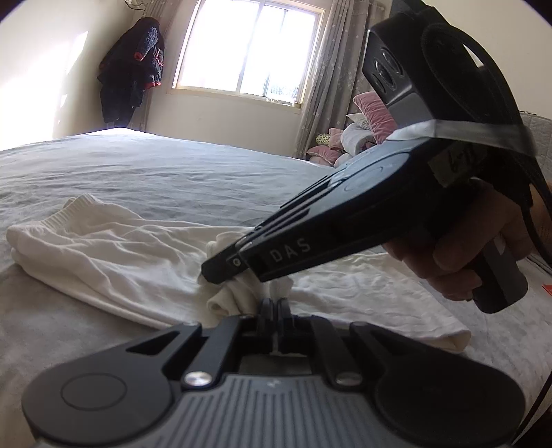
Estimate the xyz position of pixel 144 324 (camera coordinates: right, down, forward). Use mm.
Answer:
(-78, 49, 136)

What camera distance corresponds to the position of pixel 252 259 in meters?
0.119

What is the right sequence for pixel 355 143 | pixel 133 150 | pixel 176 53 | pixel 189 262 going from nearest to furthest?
pixel 189 262 → pixel 133 150 → pixel 355 143 → pixel 176 53

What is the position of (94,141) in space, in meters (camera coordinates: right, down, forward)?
(-0.812, -0.458, 0.888)

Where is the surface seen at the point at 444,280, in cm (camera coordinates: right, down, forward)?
(9.9, 2.2, 12.5)

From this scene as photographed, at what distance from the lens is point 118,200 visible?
30.5cm

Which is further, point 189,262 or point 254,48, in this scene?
point 254,48

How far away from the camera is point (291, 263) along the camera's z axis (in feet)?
0.353

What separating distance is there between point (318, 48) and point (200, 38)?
128.2 cm

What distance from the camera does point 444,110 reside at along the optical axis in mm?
70

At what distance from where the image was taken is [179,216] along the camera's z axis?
1.019ft

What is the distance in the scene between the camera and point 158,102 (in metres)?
2.234

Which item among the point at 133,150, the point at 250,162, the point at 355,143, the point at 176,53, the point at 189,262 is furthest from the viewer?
the point at 176,53

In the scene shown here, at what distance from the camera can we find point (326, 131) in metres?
2.438

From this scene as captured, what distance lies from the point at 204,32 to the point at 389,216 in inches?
122.70

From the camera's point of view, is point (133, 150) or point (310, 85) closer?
point (133, 150)

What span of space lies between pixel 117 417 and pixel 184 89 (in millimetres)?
2884

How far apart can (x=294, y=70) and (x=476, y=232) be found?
118.97 inches

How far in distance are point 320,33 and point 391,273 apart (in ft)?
9.744

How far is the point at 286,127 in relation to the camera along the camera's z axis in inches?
99.96

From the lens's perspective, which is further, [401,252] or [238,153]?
[238,153]

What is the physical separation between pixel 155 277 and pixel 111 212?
10.8 centimetres

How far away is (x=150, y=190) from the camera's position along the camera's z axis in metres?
0.385
